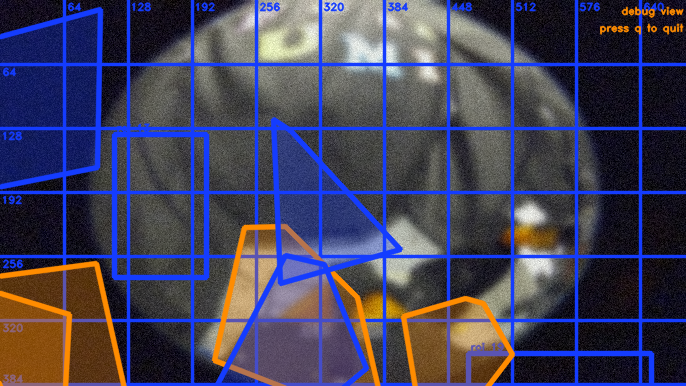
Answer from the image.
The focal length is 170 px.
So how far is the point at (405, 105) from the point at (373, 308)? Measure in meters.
0.935 m
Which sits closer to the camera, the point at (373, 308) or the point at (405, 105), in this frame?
the point at (373, 308)
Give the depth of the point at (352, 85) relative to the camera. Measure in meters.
0.593 m
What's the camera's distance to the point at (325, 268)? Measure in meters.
0.894 m
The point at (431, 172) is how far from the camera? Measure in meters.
1.034 m
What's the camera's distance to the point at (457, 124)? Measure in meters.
0.792 m
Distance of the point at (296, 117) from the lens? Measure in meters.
0.613 m
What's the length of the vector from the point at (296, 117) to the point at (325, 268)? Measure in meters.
0.886 m
